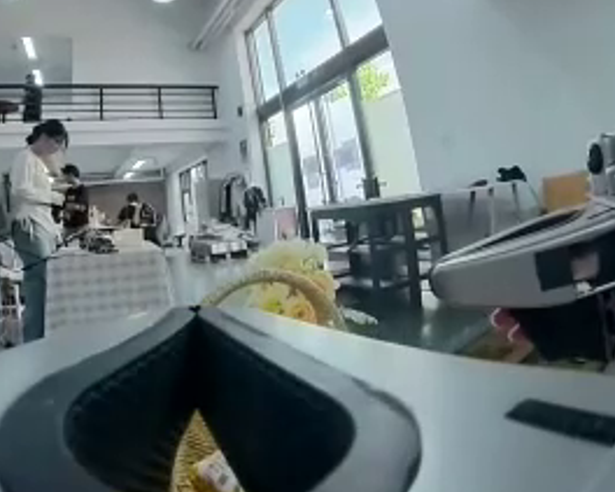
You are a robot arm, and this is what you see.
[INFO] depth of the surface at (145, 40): 16.0 feet
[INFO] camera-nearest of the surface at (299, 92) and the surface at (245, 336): the surface at (245, 336)
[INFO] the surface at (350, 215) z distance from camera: 8.6 feet
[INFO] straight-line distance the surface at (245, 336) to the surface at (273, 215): 18.0 feet
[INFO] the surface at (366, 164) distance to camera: 14.7 feet
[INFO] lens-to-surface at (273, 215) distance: 18.2 feet
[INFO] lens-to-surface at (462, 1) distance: 8.9 feet
